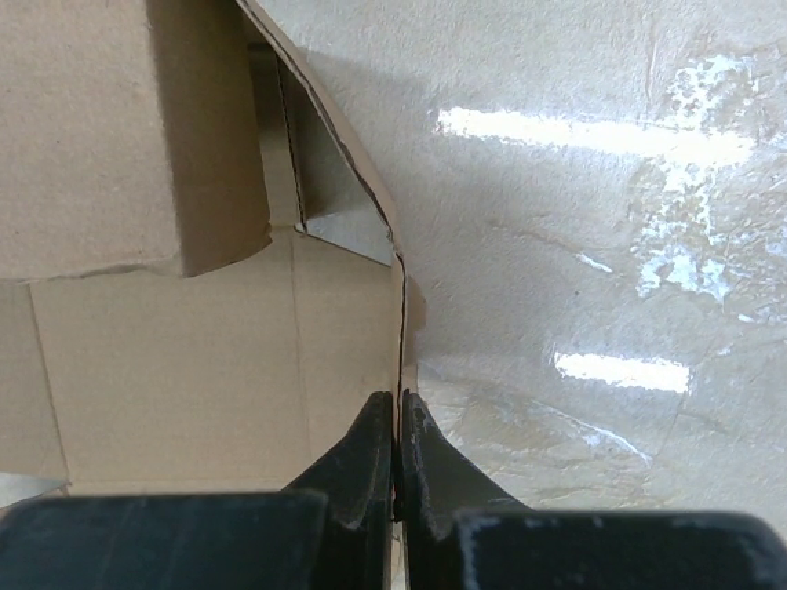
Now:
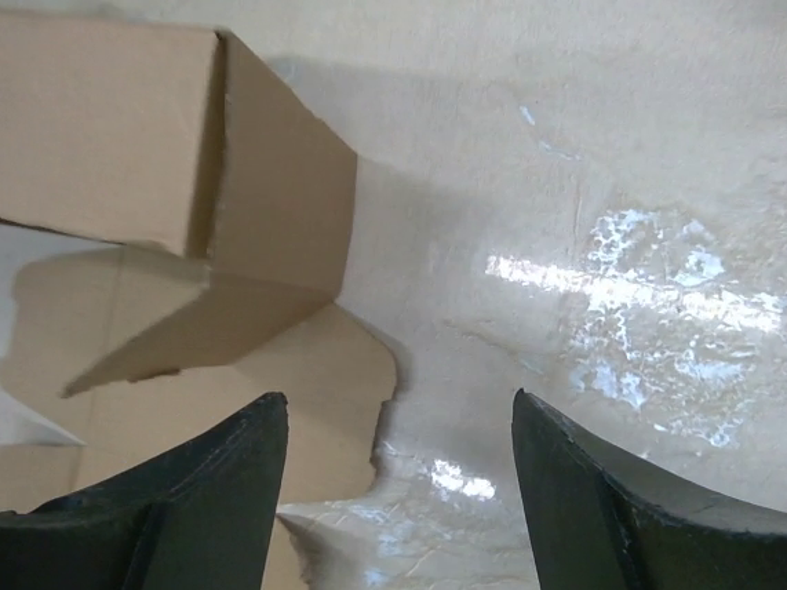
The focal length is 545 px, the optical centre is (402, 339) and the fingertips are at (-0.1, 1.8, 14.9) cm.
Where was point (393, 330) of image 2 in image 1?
[428, 237]
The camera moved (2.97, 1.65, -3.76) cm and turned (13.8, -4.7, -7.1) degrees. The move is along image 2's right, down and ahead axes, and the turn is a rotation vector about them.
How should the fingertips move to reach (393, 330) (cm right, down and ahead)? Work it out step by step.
In image 1: (428, 237)
Lens distortion: small
Without the rotation = (428, 237) rotated by (-13.8, 4.7, 7.1) degrees = (477, 376)
Shift in x = 477 − 393 = 84 px
Pixels from centre = 477 − 402 = 75 px
Depth = (focal length × move right − pixels from centre × move ahead) ÷ shift = (545 × 2.97 − 75 × (-3.76)) ÷ 84 = (1618.65 − (-282)) ÷ 84 = 1900.65 ÷ 84 = 22.6 cm
Right of the camera = (x − centre x) × depth ÷ focal length = (393 − 402) × 22.6 ÷ 545 = -0.4 cm
Down from the camera = (y − centre y) × depth ÷ focal length = (330 − 339) × 22.6 ÷ 545 = -0.4 cm
From the fingertips = (right, down, depth) − fingertips = (-0.4, -0.4, 22.6) − (-0.1, 1.8, 14.9) = (-0.3, -2.2, 7.7) cm
Would closing now pinch that exact spot? no
